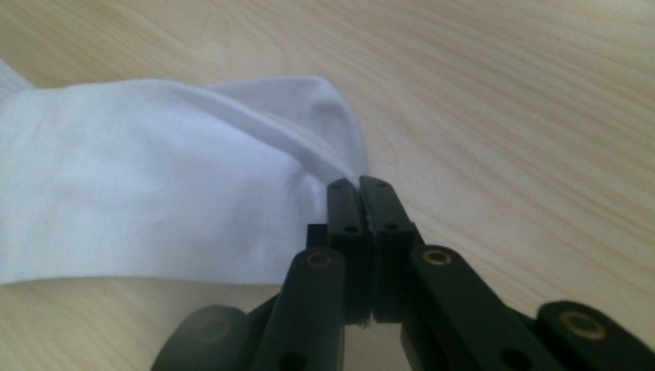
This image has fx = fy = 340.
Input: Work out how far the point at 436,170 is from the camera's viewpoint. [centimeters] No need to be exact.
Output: That's 16 cm.
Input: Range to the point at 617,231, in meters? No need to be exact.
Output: Its depth is about 0.15 m.
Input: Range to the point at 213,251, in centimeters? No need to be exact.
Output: Its depth is about 16 cm.
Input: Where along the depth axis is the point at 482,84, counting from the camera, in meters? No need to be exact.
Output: I'd say 0.16 m.
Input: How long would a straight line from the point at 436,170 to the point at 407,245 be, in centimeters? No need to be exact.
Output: 9 cm
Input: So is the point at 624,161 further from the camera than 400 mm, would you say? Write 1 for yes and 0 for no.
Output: 0
